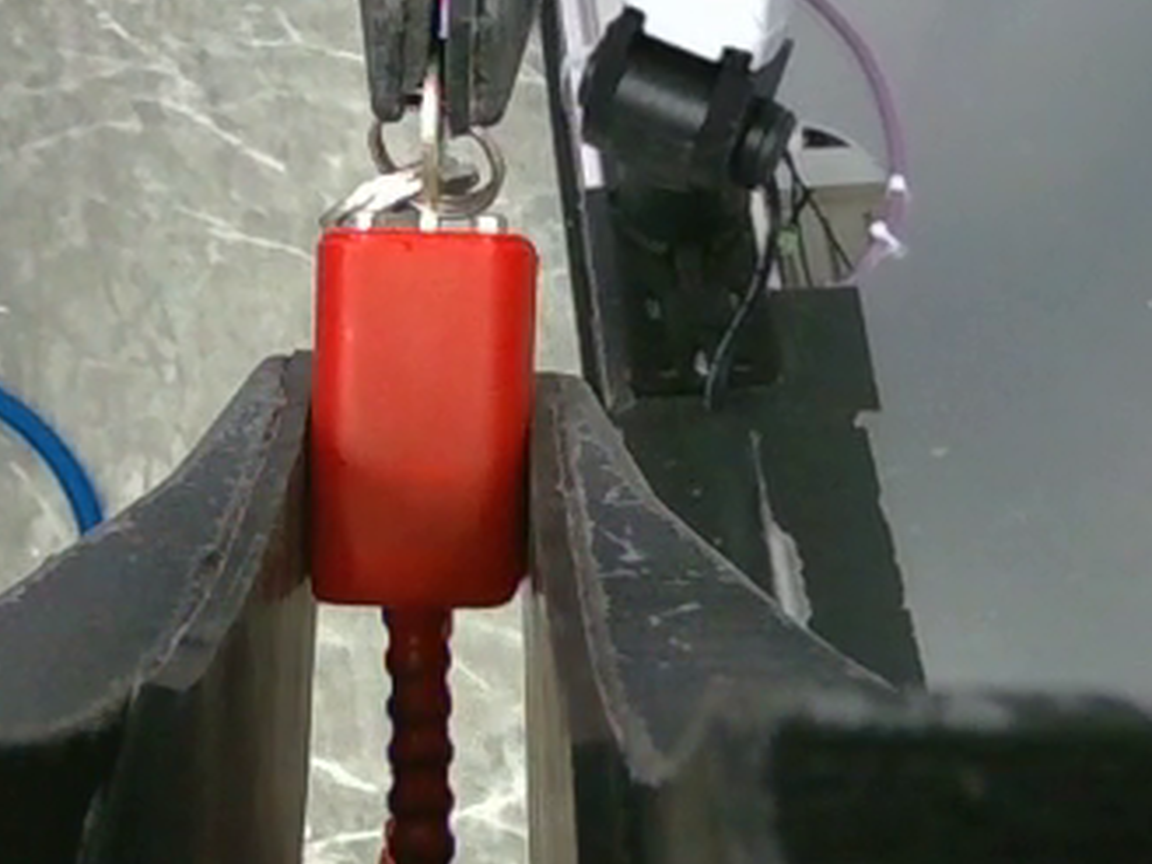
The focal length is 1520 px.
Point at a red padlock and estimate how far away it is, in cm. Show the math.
Position in the image: (428, 292)
Edges: (312, 411), (525, 420)
Apparent size = √((525 - 312)² + (420 - 411)²) = 213 px
True size ≈ 1.7 cm
Distance = focal length · true size / apparent size = 1520 · 1.7 / 213 = 12.1 cm
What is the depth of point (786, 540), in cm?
66.2
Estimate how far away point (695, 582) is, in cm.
9.1
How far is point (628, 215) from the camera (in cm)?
71.6
